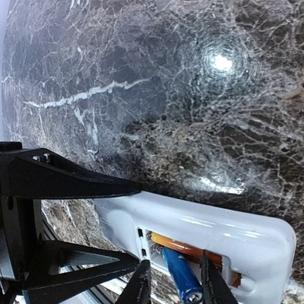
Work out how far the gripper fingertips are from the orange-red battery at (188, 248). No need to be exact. 1 cm
